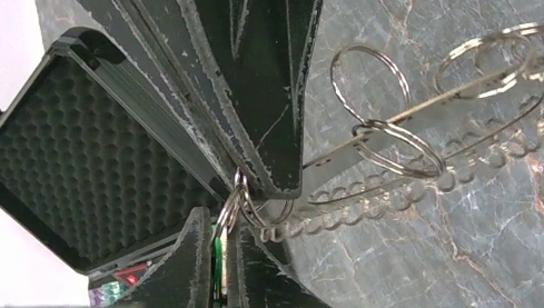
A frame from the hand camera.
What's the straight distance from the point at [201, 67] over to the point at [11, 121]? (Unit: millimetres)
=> It's about 441 mm.
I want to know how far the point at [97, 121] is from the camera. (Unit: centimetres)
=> Maybe 44.5 cm.
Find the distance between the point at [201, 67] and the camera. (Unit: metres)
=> 0.101 m.
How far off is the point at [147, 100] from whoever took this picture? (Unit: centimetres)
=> Somewhere near 40.2 cm.
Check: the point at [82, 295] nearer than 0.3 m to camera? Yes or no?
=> No
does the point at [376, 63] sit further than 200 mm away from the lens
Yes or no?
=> Yes
